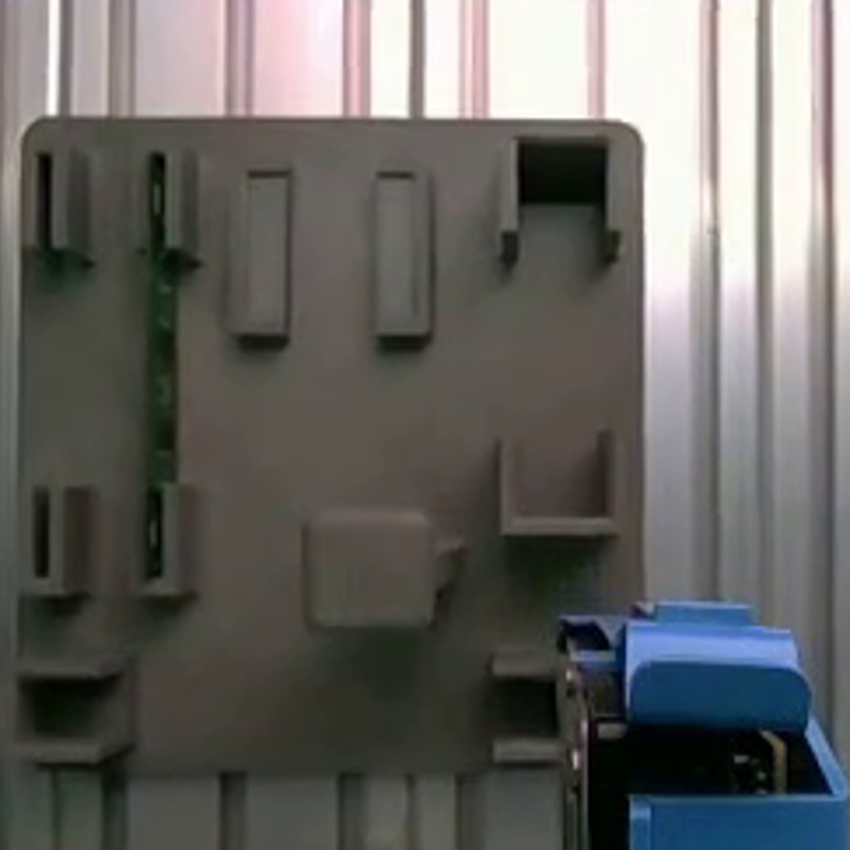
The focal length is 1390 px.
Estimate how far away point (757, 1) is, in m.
0.476
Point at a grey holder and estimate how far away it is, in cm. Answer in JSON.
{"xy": [334, 355], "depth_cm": 45.7}
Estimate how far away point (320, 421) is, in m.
0.457
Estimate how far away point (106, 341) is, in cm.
45.4
